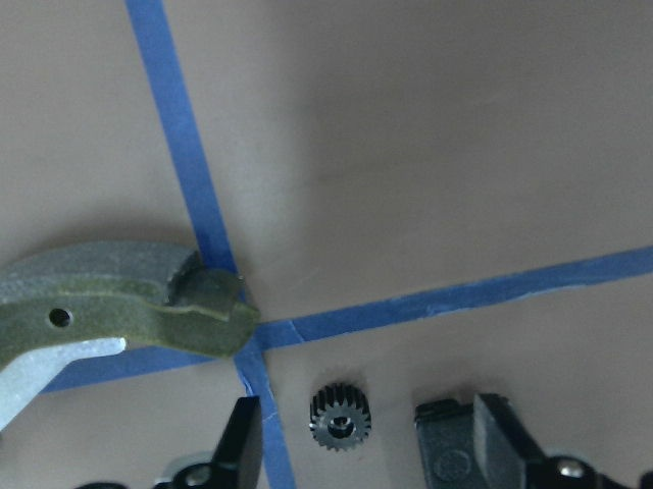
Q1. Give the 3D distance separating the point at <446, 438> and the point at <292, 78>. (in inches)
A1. The distance is about 5.2 inches.

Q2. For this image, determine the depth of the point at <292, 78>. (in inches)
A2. 5.5 inches from the camera.

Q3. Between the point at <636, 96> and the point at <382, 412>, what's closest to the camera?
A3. The point at <636, 96> sits closer.

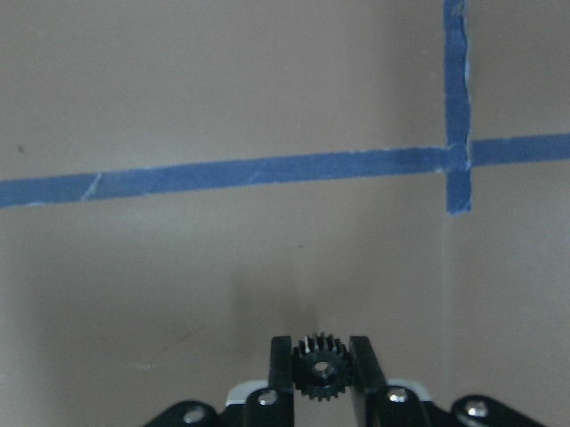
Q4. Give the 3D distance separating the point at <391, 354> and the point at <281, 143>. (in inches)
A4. The distance is about 3.8 inches.

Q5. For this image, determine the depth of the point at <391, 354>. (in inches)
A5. 6.7 inches from the camera.

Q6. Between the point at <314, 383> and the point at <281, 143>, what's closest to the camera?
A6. The point at <314, 383> sits closer.

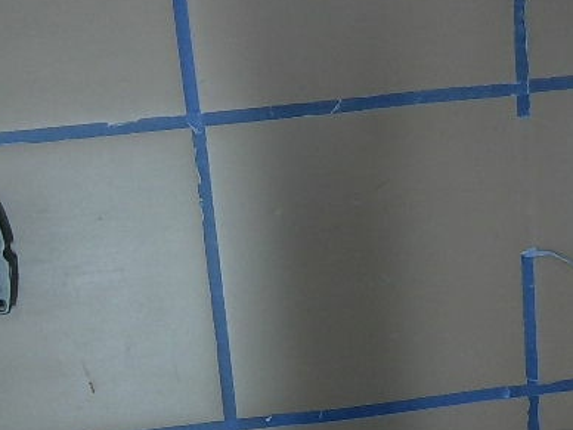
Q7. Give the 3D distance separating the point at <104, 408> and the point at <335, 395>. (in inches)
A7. The distance is about 7.1 inches.

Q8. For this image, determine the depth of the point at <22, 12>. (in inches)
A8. 18.9 inches from the camera.

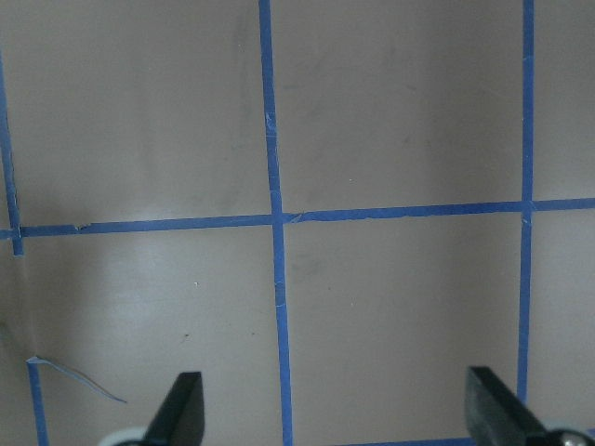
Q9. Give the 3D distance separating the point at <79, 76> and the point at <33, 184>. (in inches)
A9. The distance is about 4.3 inches.

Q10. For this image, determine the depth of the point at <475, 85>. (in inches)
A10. 15.7 inches from the camera.

